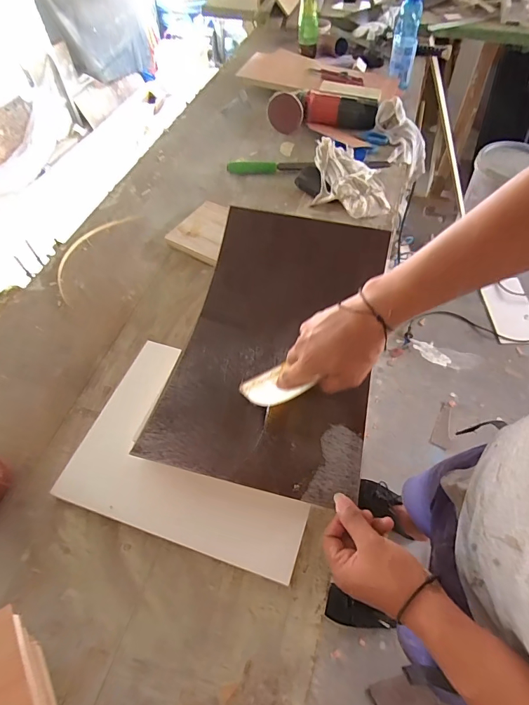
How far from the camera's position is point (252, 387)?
1.619ft

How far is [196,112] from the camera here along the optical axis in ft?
3.364

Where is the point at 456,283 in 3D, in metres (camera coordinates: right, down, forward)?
(0.173, -0.062, 0.349)

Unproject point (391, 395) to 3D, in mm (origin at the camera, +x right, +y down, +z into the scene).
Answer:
(479, 161, 1453)

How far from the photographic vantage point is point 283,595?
16.59 inches

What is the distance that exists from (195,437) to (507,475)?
1.033 feet

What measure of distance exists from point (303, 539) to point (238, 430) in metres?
0.146

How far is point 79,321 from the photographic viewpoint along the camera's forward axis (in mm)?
661

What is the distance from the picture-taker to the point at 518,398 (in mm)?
1344

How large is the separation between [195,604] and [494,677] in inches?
11.24

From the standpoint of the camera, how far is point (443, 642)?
30.6 centimetres

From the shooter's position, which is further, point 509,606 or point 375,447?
point 375,447

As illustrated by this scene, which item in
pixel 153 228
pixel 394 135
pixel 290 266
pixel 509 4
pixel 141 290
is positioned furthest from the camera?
pixel 509 4

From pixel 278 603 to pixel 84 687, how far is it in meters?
0.206

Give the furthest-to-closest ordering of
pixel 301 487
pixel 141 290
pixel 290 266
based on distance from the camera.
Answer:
pixel 141 290
pixel 290 266
pixel 301 487

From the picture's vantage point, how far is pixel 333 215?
782 millimetres

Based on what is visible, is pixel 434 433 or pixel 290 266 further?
pixel 434 433

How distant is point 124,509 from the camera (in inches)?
18.37

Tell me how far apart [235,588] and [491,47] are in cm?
173.4

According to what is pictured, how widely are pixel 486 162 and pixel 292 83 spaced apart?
3.763ft

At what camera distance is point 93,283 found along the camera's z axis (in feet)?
2.301

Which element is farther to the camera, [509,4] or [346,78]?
[509,4]

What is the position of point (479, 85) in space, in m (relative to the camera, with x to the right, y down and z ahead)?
(0.815, -1.009, 1.471)
